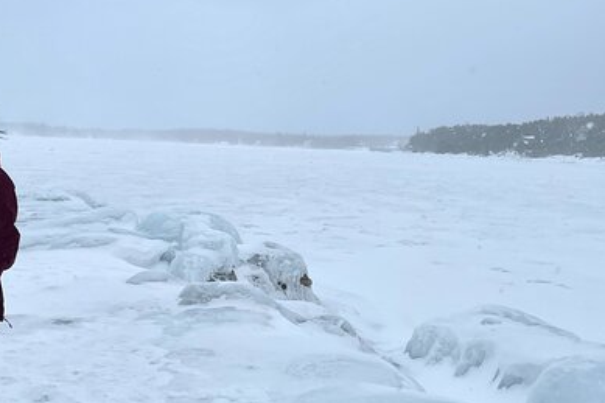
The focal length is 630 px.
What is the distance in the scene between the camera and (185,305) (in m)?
6.35

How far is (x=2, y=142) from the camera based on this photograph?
64601mm

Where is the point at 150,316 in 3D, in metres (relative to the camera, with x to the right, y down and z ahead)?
(-1.48, 1.12, 6.02)

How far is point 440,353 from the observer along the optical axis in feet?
23.8

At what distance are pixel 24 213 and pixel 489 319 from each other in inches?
419

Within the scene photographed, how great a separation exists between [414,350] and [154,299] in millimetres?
3207

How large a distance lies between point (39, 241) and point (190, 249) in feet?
10.3

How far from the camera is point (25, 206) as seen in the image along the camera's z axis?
49.9 feet

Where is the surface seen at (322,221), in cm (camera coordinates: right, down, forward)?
(58, 60, 1903)

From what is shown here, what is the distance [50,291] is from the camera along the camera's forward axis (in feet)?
22.4

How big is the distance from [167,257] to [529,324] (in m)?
5.12

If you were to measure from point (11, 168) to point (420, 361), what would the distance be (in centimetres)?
2771

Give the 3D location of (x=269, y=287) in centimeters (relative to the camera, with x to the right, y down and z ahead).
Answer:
(-48, 123, 910)

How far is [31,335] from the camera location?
210 inches

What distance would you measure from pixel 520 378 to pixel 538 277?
7.93 metres

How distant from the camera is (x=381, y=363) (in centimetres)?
494

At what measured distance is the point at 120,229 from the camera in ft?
38.9

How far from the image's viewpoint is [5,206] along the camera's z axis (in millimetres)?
2368
